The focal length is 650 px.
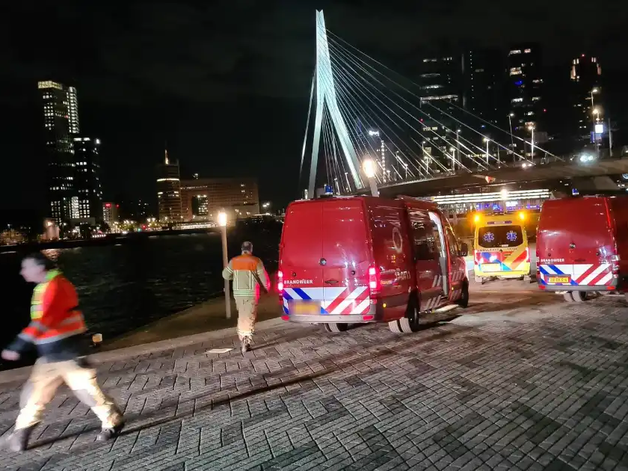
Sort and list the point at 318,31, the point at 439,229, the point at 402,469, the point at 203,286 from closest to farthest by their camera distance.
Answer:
the point at 402,469
the point at 439,229
the point at 203,286
the point at 318,31

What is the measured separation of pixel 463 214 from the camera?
71.9m

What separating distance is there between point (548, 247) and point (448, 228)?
235 centimetres

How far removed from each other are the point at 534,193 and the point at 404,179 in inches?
578

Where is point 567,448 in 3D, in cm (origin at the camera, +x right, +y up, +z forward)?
(207, -174, 514)

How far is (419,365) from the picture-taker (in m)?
8.23

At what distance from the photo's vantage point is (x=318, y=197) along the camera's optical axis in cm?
1078

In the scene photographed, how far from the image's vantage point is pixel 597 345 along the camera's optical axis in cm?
899

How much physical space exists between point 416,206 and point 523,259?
28.0ft

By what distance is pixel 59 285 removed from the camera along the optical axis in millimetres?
5510

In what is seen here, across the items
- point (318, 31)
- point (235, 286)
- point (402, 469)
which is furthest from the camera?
point (318, 31)

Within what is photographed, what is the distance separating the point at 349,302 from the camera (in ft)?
32.7

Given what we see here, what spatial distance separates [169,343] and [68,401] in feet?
12.3

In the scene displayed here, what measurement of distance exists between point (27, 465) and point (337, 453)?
2.48 m

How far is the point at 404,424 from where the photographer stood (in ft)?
19.3

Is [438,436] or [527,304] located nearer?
[438,436]

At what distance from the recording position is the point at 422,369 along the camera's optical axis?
26.1 feet

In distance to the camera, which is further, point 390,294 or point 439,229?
point 439,229

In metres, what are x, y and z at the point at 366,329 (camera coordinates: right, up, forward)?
(0.95, -1.68, 11.55)

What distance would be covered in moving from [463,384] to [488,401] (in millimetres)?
699

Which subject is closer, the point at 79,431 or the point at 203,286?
the point at 79,431

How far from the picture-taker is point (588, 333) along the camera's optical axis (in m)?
9.99

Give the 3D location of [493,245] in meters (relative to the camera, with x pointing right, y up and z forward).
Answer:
(5.50, -0.31, 19.44)
